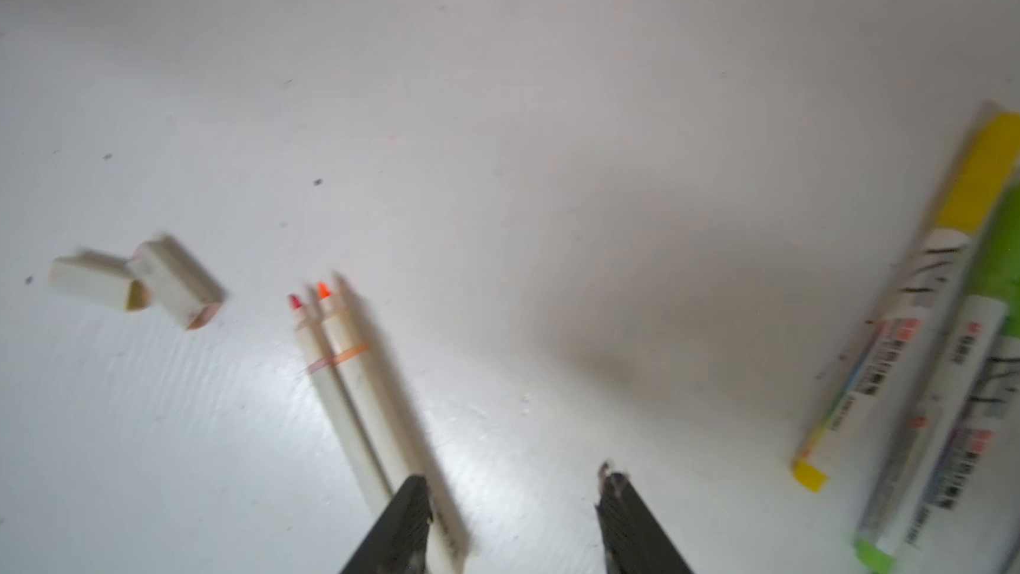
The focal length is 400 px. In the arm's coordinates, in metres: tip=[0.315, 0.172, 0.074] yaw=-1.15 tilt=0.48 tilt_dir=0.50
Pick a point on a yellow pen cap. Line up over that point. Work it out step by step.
Yellow pen cap: at (962, 212)
Spot straight below the gripper: (517, 408)
Offset right in the image ≈ 0.159 m
Offset up in the image ≈ 0.070 m
Image right, in the arm's axes = (cos(yaw), sin(yaw)) = (cos(-1.15), sin(-1.15)) = (0.408, -0.913)
Image up, in the arm's axes = (-sin(yaw), cos(yaw)) = (0.913, 0.408)
Move = offset right × image right + offset up × image up = 0.159 × (0.408, -0.913) + 0.070 × (0.913, 0.408) = (0.129, -0.117) m
Target = tip + move = (0.315, 0.172) + (0.129, -0.117) = (0.444, 0.055) m
Length of the move = √(0.129² + (-0.117)²) = 0.174 m
Lined up already (within 0.02 m)? 0.174 ≥ 0.02, so no
